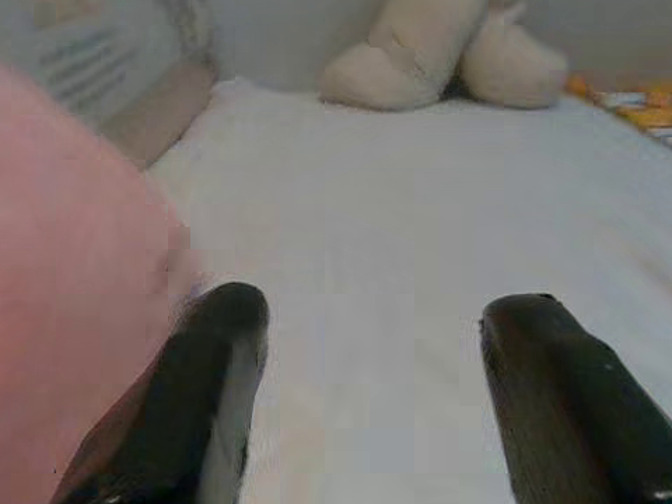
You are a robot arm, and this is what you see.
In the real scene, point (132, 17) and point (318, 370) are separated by 71 cm, point to point.
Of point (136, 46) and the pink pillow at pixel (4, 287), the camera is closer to the pink pillow at pixel (4, 287).
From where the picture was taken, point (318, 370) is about 41 cm away.
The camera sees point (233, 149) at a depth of 86 cm.
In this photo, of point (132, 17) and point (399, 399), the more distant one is point (132, 17).
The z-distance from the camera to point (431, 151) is 88 cm.
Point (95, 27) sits 75 cm from the camera.
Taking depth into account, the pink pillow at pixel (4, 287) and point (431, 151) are 71 cm apart.
